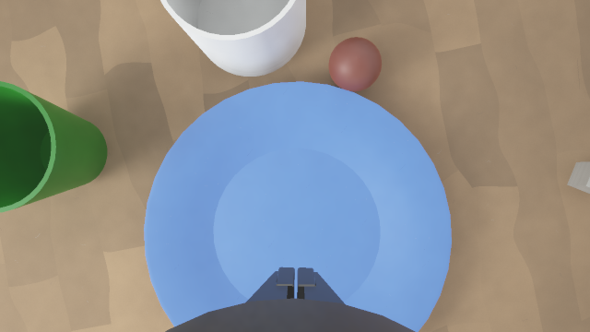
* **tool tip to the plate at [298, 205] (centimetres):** 13.4
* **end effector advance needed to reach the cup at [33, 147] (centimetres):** 13.1
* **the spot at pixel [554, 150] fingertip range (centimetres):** 25.3
